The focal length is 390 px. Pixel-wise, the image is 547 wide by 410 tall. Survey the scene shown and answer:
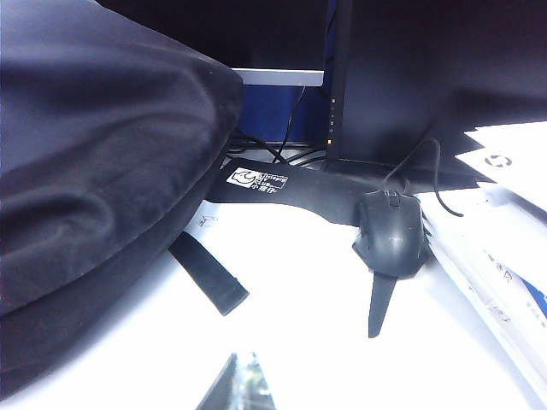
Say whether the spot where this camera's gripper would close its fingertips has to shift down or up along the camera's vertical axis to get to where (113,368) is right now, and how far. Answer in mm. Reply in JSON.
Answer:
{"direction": "down", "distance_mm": 73}

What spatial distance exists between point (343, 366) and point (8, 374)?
194 millimetres

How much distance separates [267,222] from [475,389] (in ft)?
0.77

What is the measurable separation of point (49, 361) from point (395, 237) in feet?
0.89

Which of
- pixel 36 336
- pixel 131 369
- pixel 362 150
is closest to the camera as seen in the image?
pixel 36 336

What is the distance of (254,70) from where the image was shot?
1.302ft

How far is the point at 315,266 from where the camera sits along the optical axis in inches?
13.96

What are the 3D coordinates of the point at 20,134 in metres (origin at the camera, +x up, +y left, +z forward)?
(0.038, 0.143, 0.217)

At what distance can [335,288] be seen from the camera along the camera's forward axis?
33.1 centimetres

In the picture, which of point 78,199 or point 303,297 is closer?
point 78,199

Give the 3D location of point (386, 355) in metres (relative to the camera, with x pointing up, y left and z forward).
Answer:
(-0.108, -0.077, 0.276)

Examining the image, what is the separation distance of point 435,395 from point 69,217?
0.24m

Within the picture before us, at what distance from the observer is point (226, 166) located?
52.0 centimetres

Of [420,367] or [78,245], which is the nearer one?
[78,245]

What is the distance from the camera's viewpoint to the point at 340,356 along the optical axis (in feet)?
0.90

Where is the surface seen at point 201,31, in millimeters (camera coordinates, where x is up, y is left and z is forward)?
(169, 75, 382)

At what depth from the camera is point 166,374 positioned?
0.850ft

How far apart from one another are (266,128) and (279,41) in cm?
22.6

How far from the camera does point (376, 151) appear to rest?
47.8 centimetres

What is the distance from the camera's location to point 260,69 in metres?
0.40

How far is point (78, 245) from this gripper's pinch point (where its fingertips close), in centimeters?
12.7

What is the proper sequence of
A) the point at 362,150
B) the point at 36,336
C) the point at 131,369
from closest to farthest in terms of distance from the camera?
the point at 36,336
the point at 131,369
the point at 362,150

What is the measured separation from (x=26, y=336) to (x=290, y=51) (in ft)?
1.07

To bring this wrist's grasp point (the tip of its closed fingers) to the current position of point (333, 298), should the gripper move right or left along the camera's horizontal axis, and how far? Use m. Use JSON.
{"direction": "right", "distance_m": 0.055}

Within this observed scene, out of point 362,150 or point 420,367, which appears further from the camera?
point 362,150

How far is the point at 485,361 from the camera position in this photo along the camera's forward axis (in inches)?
10.76

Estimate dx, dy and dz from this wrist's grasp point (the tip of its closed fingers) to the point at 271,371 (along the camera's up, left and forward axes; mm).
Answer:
(-76, -4, 168)
